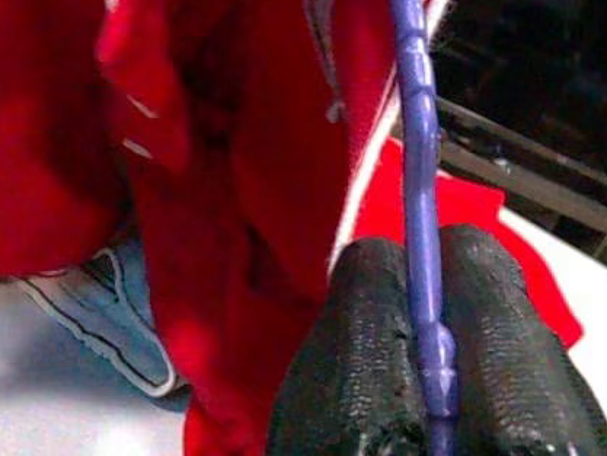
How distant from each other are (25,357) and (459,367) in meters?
0.207

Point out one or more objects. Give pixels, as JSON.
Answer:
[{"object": "blue hanger", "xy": [408, 96]}]

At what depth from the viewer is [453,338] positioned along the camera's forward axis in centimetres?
6.9

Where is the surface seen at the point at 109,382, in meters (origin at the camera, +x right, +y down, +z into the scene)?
(-0.073, 0.059, 0.236)

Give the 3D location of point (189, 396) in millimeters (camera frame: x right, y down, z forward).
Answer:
(-44, 67, 242)

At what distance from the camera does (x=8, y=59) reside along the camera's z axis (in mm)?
189

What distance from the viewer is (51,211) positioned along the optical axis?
9.38 inches

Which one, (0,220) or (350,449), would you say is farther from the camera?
(0,220)

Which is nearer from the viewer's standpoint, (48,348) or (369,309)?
(369,309)

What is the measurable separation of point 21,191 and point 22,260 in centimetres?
3.6

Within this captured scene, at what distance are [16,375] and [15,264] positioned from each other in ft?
0.154

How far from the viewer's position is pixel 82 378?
233mm

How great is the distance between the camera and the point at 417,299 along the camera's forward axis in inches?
2.85

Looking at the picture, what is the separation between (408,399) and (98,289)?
0.236 meters

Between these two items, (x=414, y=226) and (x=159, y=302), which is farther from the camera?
(x=159, y=302)

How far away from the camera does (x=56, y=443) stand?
0.671 feet

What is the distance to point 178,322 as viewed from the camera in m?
0.226

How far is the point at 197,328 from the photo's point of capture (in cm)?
22.3
